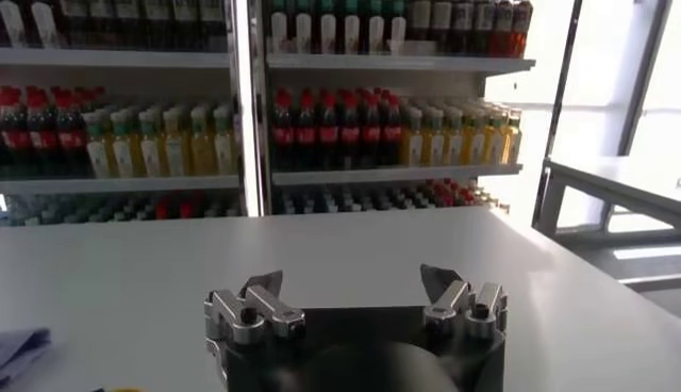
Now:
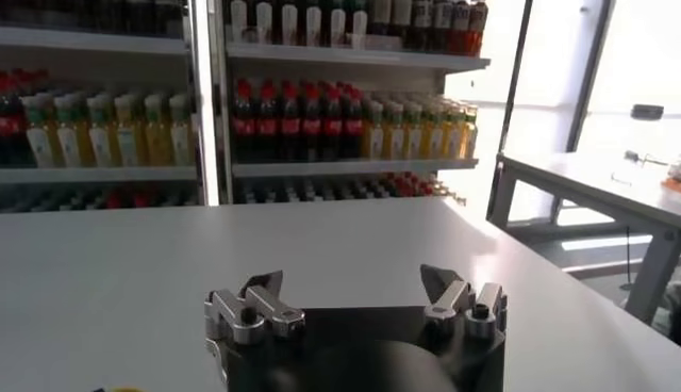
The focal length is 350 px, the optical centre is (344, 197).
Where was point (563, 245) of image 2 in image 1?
[615, 253]
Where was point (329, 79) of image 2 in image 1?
[367, 86]
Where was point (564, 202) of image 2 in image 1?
[616, 208]
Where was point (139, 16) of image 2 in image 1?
[186, 33]
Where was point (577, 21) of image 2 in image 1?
[630, 15]
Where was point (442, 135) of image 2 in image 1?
[483, 140]
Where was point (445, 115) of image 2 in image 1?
[487, 119]
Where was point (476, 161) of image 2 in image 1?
[520, 166]
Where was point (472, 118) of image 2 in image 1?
[516, 122]
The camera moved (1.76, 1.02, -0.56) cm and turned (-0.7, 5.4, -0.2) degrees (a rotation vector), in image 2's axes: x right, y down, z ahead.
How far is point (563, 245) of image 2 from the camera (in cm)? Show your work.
Same point in image 1: (615, 253)
Lens distortion: small
Corrected for the turn = (615, 253) rotated by (0.7, -5.4, 0.2) degrees = (565, 246)
Parallax in x = 565 - 563 = 2 px, too small to triangulate
Estimated depth: about 228.8 cm
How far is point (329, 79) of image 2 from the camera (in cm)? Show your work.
Same point in image 1: (367, 86)
Lens distortion: small
Corrected for the turn = (367, 86) rotated by (0.7, -5.4, 0.2) degrees = (334, 82)
Parallax in x = 334 - 329 = 5 px, too small to triangulate
Estimated depth: about 144.7 cm
